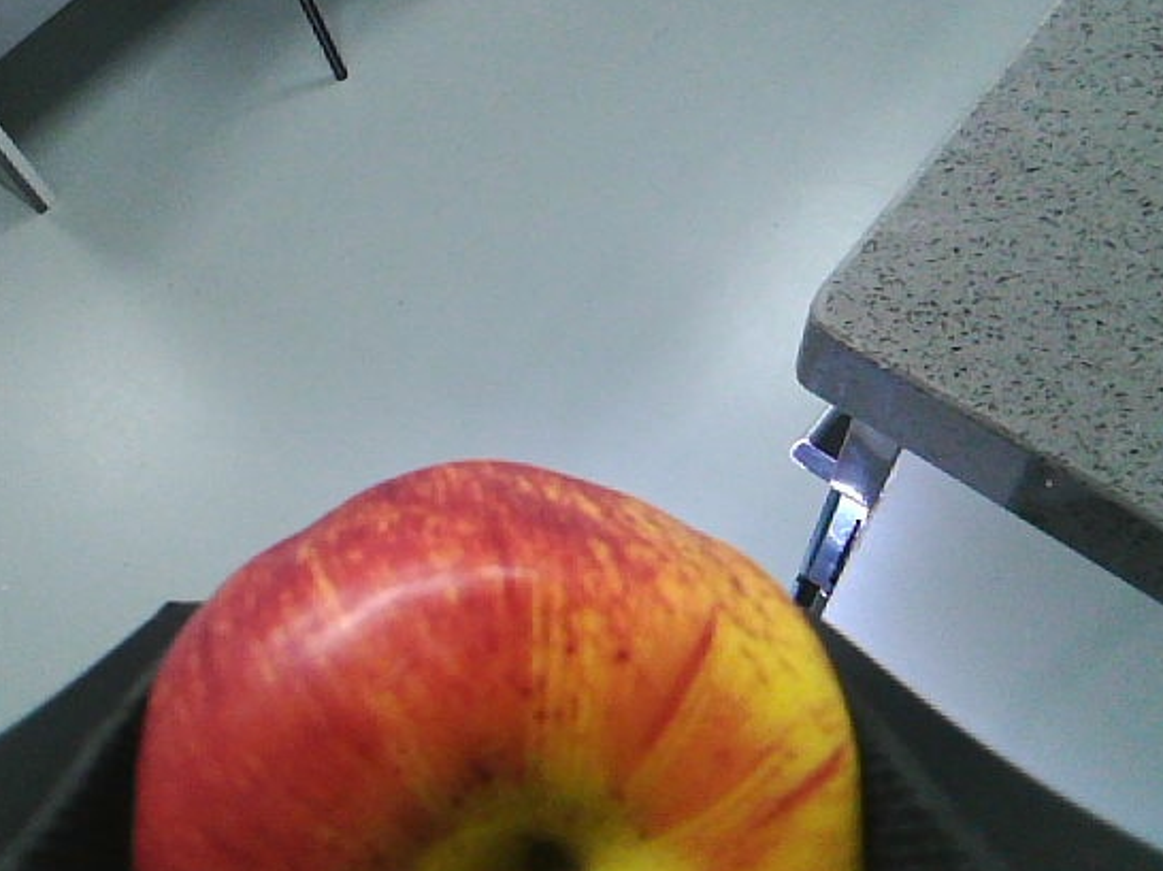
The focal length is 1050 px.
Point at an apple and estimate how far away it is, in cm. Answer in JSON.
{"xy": [501, 718], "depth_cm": 8.2}
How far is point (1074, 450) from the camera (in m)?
0.297
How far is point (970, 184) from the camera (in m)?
0.342
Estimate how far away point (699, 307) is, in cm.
133.3
